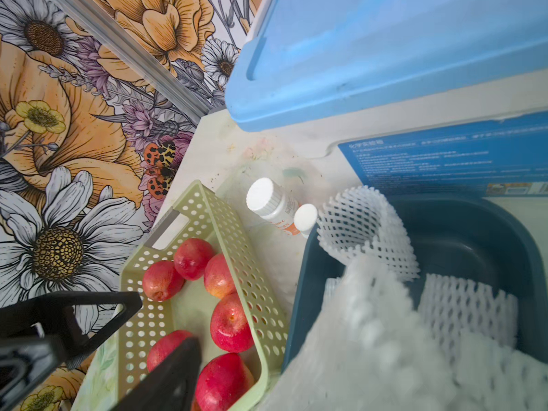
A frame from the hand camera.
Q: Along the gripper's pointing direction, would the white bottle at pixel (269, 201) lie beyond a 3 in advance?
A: Yes.
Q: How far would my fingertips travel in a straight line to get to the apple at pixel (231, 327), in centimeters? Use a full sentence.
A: The straight-line distance between the gripper tips and the apple at pixel (231, 327) is 18.5 cm.
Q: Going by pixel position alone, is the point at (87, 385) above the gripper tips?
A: No.
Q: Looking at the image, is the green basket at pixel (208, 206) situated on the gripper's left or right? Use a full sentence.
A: To reach the green basket at pixel (208, 206), the hand has to go left.
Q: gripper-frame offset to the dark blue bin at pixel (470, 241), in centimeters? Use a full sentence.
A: Go 14.9 cm to the right, 2.0 cm down and 10.6 cm forward.
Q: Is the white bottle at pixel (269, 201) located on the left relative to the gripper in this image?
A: Yes.
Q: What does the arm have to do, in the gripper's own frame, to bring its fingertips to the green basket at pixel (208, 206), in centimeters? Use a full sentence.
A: Shift 12.5 cm to the left, 4.4 cm down and 22.5 cm forward.
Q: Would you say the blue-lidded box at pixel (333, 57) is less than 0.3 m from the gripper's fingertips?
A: Yes.
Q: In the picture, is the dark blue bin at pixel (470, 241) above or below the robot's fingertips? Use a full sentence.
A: The dark blue bin at pixel (470, 241) appears above the robot's fingertips in the picture.
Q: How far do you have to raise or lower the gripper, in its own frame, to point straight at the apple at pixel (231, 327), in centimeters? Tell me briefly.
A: It's 12.8 cm down.
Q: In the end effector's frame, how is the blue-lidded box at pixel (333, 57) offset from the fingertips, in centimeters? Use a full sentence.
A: Shift 1.8 cm to the right, 10.3 cm up and 8.2 cm forward.
